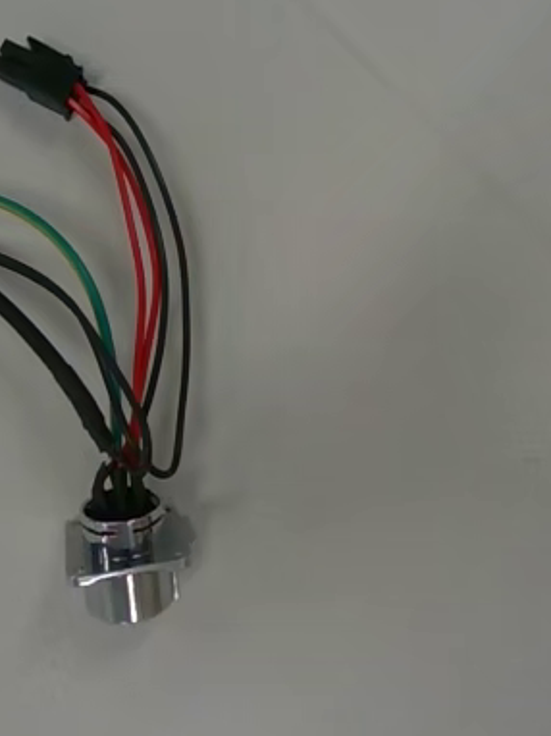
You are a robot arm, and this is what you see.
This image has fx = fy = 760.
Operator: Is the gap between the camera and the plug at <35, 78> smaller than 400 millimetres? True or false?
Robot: True.
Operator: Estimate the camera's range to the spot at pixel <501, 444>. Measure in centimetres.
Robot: Looks like 23.8 centimetres.
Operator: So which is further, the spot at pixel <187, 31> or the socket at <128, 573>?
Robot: The spot at pixel <187, 31> is the more distant one.
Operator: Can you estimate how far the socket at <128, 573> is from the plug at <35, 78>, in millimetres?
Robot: It comes to 143 millimetres.
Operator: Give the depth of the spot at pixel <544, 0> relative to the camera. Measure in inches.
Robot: It's 9.8 inches away.
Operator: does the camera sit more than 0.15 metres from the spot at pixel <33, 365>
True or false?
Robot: True.
